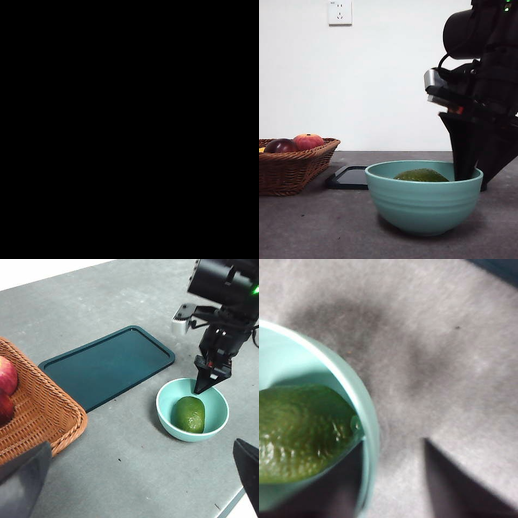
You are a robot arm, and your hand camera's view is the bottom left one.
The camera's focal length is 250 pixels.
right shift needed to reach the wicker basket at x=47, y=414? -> no
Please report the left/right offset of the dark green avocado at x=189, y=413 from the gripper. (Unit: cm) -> right 7.6 centimeters
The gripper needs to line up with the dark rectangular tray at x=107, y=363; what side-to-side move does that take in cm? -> left 7.8 centimeters
